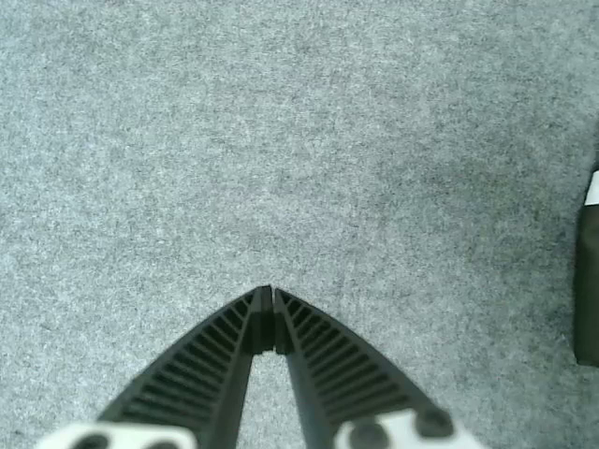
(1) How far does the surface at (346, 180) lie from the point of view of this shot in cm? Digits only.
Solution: 29.7
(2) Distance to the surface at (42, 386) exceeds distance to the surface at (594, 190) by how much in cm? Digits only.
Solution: 4.5
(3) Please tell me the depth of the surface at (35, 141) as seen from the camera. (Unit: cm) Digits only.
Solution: 33.5
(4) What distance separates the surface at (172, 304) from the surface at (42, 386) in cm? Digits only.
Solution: 11.9
